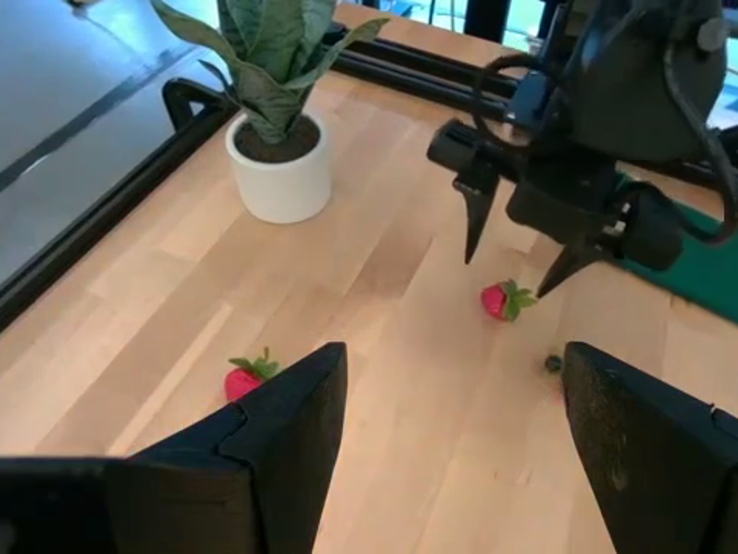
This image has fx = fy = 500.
What's the distance to the spot at pixel <532, 182> from the camera position?

~29.2 cm

The spot at pixel <131, 202> to the spot at pixel <86, 123>, how far?

~184.5 cm

I need to know if the spot at pixel <531, 257> is closer than 90 cm to the camera. Answer yes or no.

Yes

which of the spot at pixel <117, 97> and the spot at pixel <131, 202> does the camera see from farther away

The spot at pixel <117, 97>

whether the spot at pixel <405, 122> is farther from the viewer than the spot at pixel <86, 123>
Answer yes or no.

No

depth from camera for the spot at pixel <429, 185>

~54.7 cm

Can you measure the spot at pixel <429, 185> to the spot at pixel <117, 97>?

~206.8 cm

